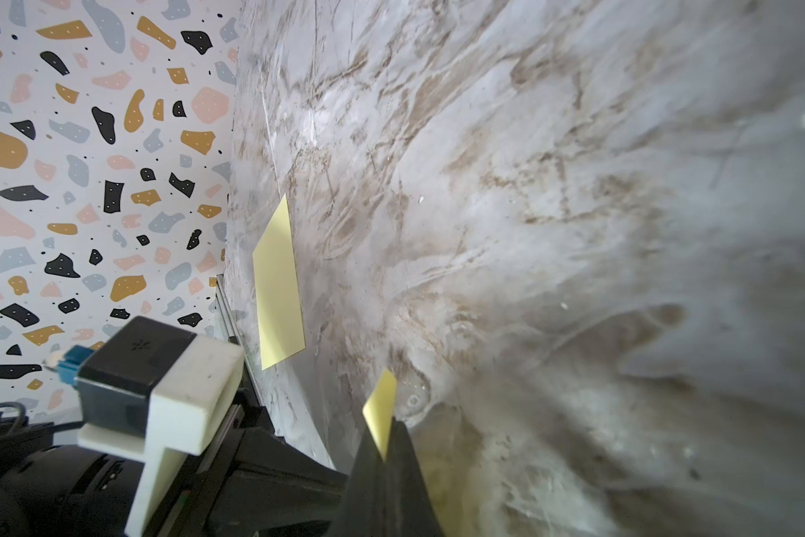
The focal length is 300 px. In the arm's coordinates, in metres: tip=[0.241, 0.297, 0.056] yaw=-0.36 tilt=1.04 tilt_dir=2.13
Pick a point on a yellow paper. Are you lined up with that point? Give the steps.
Yellow paper: pixel (277, 299)
Going straight down, the gripper lands at: (474, 409)
Gap right in the image ≈ -0.249 m
Gap up in the image ≈ 0.037 m
Image right, in the arm's axes = (cos(yaw), sin(yaw)) = (cos(-0.36), sin(-0.36)) = (0.936, -0.352)
Image up, in the arm's axes = (-sin(yaw), cos(yaw)) = (0.352, 0.936)
Move = gap right × image right + gap up × image up = -0.249 × (0.936, -0.352) + 0.037 × (0.352, 0.936) = (-0.220, 0.122) m
New position = tip + move = (0.241, 0.297) + (-0.220, 0.122) = (0.021, 0.419) m
Length of the move = √((-0.220)² + 0.122²) = 0.252 m
Lined up (within 0.02 m)? 0.252 ≥ 0.02, so no
